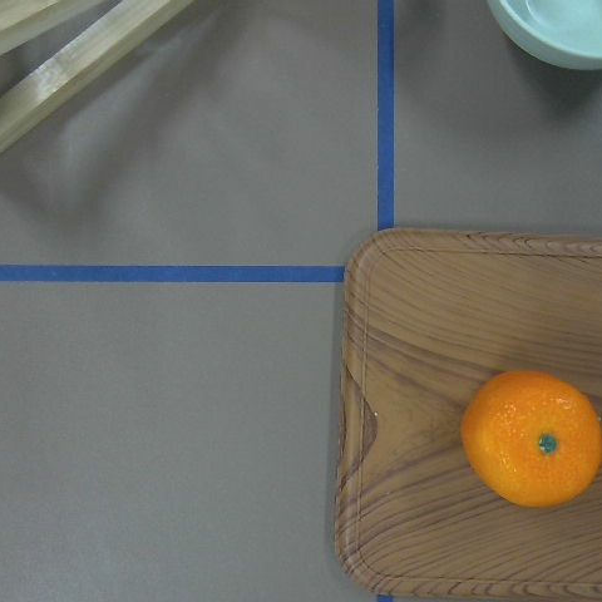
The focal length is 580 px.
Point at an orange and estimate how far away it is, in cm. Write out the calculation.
Position in the image: (532, 437)
Opposite edges: (500, 496), (565, 383)
Span in pixels = √((565 - 500)² + (496 - 383)²) = 130 px
True span ≈ 6.9 cm
Distance from the camera = focal length · true span / span in pixels = 580 · 6.9 / 130 = 30.8 cm
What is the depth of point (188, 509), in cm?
34.9
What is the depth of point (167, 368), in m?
0.354
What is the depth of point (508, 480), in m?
0.299
